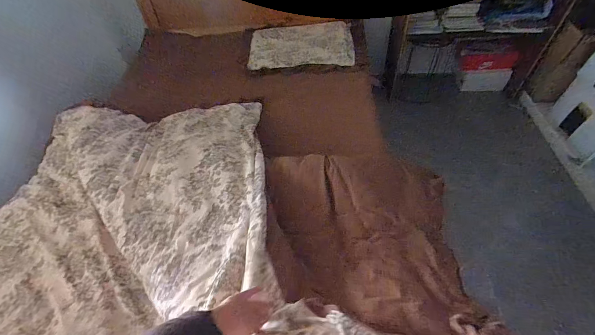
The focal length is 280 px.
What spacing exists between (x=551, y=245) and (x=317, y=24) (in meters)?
1.891

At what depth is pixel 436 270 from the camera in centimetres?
70.8

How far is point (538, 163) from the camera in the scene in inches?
66.02

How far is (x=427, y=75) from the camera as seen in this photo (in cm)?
193.8

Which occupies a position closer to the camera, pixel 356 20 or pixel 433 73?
pixel 356 20

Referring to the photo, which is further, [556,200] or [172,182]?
[556,200]

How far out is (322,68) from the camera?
1.622 metres

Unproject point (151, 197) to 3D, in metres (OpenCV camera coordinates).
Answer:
(-0.518, 0.108, 0.993)

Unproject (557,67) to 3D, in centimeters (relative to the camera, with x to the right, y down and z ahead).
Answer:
(143.1, -55.2, 153.3)

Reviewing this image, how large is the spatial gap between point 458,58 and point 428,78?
21.3 cm

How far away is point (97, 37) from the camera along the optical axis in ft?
5.809

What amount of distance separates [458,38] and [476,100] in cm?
52.7

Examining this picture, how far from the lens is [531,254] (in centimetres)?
170.7

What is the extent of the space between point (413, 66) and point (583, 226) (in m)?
1.277

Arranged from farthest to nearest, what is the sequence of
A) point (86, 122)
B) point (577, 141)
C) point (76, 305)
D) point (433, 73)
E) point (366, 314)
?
point (433, 73)
point (577, 141)
point (86, 122)
point (76, 305)
point (366, 314)

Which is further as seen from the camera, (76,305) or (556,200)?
(556,200)

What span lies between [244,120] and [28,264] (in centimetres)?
94.3

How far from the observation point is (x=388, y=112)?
207.0 centimetres

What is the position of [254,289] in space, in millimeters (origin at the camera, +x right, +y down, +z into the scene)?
(-89, 253, 578)

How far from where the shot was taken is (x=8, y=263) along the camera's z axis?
3.056 ft

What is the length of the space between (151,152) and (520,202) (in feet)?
6.978

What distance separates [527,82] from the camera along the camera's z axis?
1.718 metres

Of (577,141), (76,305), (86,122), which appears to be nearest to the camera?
(76,305)
